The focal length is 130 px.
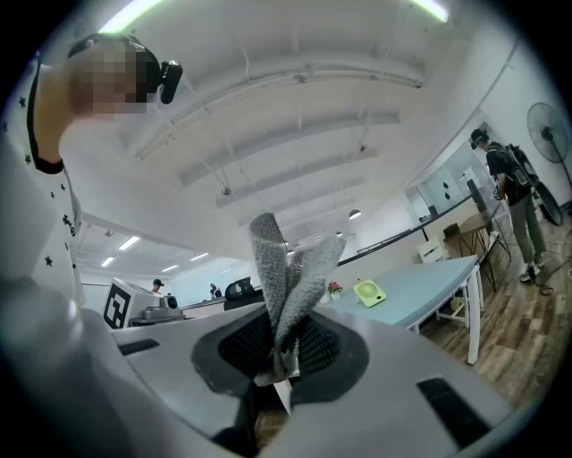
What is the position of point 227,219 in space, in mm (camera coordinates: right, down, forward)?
(-1972, -430, 4327)

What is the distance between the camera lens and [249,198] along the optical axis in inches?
158.31

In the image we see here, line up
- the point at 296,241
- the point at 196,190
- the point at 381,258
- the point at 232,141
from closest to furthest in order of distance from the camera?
the point at 381,258 → the point at 232,141 → the point at 196,190 → the point at 296,241

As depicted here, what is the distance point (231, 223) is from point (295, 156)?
3027 millimetres

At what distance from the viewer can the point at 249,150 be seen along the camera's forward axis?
2.459 m

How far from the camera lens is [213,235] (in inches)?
135.44

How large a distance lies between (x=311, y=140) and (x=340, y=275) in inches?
121.03

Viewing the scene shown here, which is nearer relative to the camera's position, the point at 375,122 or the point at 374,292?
the point at 374,292

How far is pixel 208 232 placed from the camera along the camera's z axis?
3293 millimetres

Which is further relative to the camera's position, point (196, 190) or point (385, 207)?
point (385, 207)

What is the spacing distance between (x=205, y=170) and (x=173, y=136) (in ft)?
3.164

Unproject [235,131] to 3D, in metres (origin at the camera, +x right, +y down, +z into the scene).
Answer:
(-0.909, -1.830, 2.015)

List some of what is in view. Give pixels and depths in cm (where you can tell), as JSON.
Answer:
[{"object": "fan", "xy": [367, 292], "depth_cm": 65.6}, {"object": "grey knitted cloth", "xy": [284, 268]}]

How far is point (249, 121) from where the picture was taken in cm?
194.0

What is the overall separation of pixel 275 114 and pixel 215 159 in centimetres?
147.1

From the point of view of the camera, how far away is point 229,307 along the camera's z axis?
1.114 metres

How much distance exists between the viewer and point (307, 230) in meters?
7.066

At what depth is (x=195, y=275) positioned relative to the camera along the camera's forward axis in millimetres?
5402
